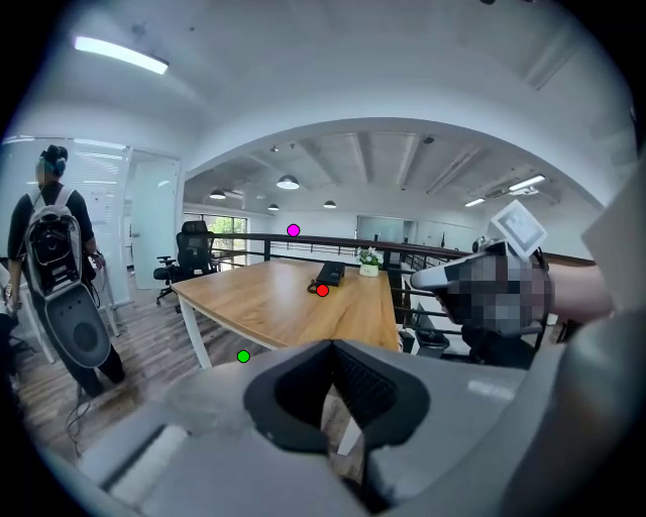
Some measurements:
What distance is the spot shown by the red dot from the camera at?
~0.70 m
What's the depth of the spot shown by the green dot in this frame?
~1.07 m
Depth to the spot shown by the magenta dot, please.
~7.11 m
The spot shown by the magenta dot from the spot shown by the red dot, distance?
~6.80 m
